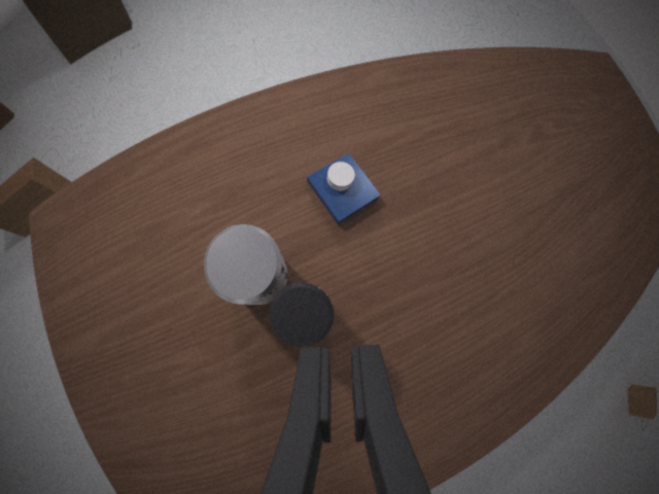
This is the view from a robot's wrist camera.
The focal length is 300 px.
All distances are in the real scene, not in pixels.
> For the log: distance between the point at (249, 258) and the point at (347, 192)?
173 mm.
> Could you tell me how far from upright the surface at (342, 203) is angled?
90°.
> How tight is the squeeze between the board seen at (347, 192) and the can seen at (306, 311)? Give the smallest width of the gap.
93 mm.
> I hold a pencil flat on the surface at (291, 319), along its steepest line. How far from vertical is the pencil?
90°.
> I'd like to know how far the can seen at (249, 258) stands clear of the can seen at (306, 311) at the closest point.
8 mm.
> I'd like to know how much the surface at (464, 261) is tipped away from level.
0°.
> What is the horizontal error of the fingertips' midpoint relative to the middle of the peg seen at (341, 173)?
185 mm.
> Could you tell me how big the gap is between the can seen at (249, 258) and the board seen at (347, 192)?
83 mm.
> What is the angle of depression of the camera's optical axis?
78°.
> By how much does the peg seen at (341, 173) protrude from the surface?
16 mm.
